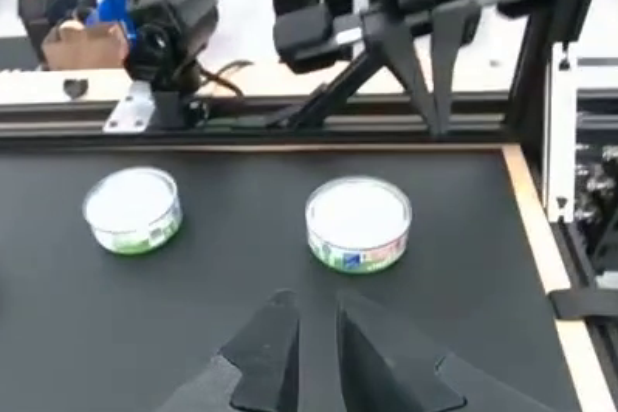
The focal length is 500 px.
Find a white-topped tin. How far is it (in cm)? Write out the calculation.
Position in the image: (130, 208)
Edge pixels: (89, 222), (179, 200)
Span in pixels = √((179 - 89)² + (222 - 200)²) = 93 px
Actual span ≈ 8.1 cm
Distance = focal length · actual span / span in pixels = 500 · 8.1 / 93 = 43.5 cm
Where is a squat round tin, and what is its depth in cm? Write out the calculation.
Position in the image: (358, 209)
Edge pixels: (307, 225), (409, 225)
Span in pixels = 409 - 307 = 102 px
Actual span ≈ 8.1 cm
Distance = focal length · actual span / span in pixels = 500 · 8.1 / 102 = 39.7 cm
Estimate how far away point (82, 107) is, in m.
0.618
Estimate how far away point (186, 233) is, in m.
0.464
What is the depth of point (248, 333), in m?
0.083
